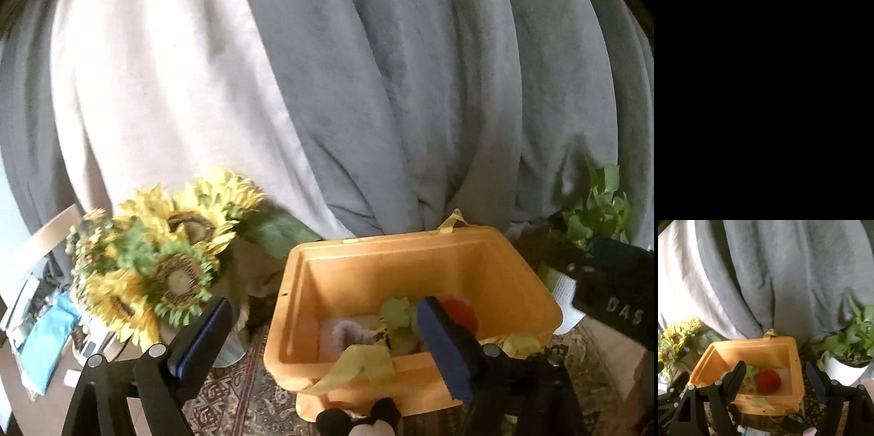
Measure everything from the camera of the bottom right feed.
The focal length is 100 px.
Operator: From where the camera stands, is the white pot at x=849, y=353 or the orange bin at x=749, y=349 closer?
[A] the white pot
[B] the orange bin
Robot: A
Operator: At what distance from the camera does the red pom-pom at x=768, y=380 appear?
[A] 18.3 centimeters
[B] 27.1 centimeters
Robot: B
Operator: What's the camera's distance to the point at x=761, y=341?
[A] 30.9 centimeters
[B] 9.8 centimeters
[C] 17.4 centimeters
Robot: A
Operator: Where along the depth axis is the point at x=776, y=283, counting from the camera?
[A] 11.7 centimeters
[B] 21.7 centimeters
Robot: B
